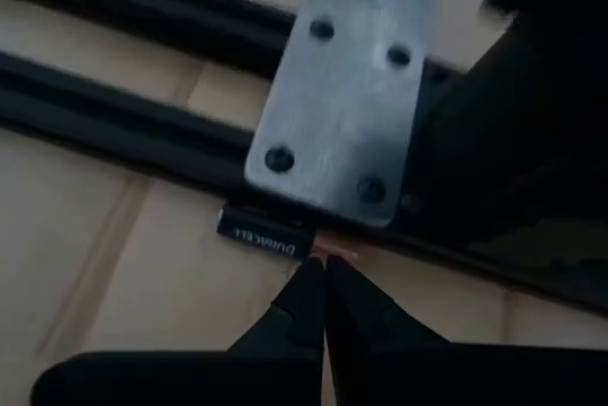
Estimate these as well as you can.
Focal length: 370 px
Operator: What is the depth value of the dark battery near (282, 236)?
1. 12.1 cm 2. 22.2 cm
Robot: 1
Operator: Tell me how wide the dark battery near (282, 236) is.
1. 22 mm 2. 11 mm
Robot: 2
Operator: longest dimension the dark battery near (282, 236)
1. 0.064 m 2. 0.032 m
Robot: 2
